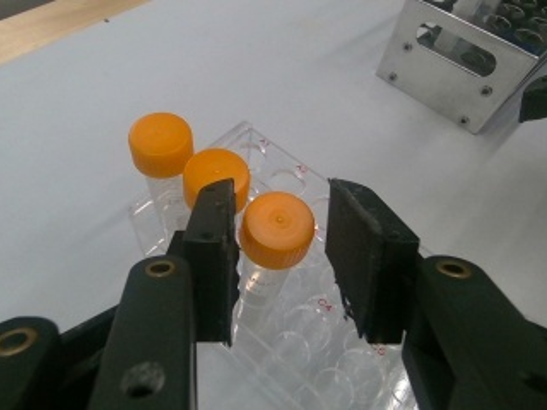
10 cm: is the spot at pixel (125, 260) farther than that from the camera?
Yes
Depth of the spot at pixel (12, 217) from the viewer? Answer in a sentence.
Looking through the camera, the spot at pixel (12, 217) is about 22.4 cm away.
What's the camera depth reading for the orange-capped tube at (276, 231)? Answer in a sentence.
In camera coordinates, the orange-capped tube at (276, 231) has a depth of 10.4 cm.
does the spot at pixel (368, 176) exceed 60 cm in distance from the camera
No
does the spot at pixel (392, 339) sit closer to the lens than the spot at pixel (484, 103) does
Yes
